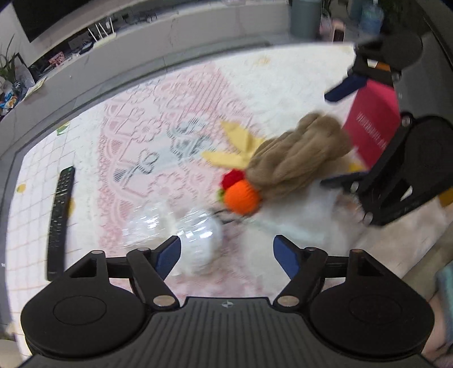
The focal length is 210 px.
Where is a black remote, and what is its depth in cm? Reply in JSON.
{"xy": [60, 210], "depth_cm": 27.9}
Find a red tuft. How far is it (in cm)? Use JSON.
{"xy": [235, 175], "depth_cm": 23.8}
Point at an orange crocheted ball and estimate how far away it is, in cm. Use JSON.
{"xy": [241, 198], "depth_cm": 23.2}
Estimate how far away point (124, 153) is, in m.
0.33
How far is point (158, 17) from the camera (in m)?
1.10
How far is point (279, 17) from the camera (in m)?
1.24
